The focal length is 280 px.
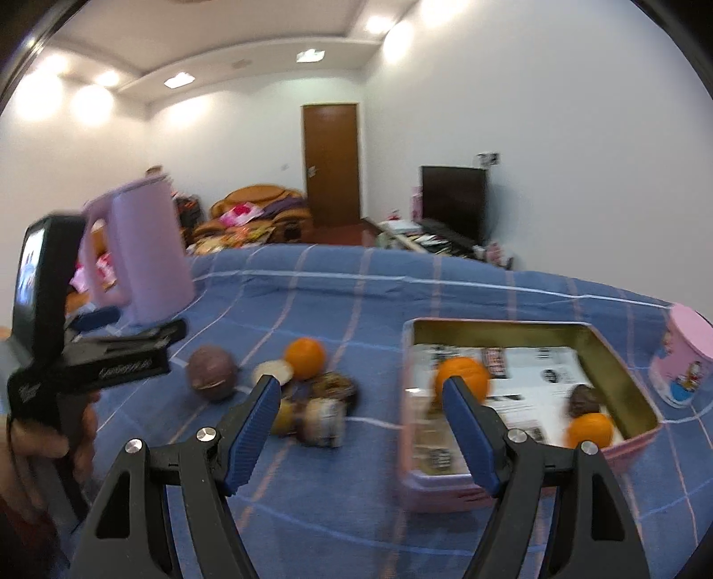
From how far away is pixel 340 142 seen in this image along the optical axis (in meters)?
3.715

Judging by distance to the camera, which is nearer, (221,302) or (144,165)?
(221,302)

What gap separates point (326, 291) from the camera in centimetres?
33.6

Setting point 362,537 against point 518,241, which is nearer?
point 362,537

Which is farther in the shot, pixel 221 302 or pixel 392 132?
pixel 392 132

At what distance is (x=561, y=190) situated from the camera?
2.985ft

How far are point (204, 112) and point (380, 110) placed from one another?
2.706m

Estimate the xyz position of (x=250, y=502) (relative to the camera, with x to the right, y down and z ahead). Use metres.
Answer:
(-0.069, 0.124, 0.131)

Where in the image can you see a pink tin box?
(624, 450)

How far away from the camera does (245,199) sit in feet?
11.036

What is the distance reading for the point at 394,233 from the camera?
205.7 cm

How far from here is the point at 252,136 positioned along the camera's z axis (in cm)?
332.9

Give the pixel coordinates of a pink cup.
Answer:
[684,361]

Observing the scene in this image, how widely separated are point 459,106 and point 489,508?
2126 mm

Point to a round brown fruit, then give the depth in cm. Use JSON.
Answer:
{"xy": [211, 367], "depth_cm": 19.4}

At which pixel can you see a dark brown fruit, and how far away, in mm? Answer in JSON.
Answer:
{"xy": [585, 398], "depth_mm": 155}

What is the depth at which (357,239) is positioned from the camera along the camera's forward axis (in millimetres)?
3572

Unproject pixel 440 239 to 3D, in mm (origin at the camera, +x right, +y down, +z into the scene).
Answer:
(540, -457, 1757)

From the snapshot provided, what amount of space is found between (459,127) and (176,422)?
209.8 cm

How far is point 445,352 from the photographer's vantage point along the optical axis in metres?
0.250

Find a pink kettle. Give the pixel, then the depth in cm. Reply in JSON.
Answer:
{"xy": [142, 263], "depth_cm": 29.8}

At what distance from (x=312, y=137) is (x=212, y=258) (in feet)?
13.287
